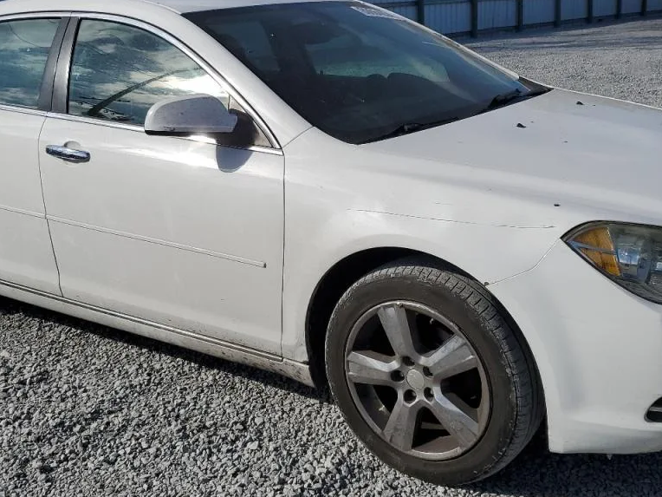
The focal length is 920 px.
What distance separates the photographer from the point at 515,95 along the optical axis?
395 centimetres

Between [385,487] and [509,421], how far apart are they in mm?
512

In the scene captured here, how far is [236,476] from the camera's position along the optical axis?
10.2ft

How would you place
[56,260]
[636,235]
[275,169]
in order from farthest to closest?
[56,260]
[275,169]
[636,235]

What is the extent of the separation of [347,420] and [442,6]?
78.0 feet

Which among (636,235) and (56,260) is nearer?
(636,235)

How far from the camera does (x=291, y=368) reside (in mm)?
3298

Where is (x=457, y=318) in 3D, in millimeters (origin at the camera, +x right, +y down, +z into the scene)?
(380, 211, 2777)

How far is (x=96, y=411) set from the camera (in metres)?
3.59

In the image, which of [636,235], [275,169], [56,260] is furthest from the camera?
[56,260]

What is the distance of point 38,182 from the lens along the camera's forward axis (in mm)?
3780

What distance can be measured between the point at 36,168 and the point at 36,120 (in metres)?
0.21

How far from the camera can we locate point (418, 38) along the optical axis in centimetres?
419

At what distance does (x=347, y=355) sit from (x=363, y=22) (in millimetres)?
1709

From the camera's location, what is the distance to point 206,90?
3.40m

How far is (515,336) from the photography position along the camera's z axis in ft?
9.00

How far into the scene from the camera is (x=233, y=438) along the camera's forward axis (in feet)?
11.0

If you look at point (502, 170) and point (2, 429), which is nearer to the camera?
point (502, 170)

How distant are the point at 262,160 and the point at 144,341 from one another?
1436mm

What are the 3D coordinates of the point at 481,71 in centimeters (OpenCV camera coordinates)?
(67, -79, 412)

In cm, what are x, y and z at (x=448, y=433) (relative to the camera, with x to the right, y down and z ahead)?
(38, 59, 295)

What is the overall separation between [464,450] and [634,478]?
0.61 meters

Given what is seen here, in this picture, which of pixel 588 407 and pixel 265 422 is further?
pixel 265 422
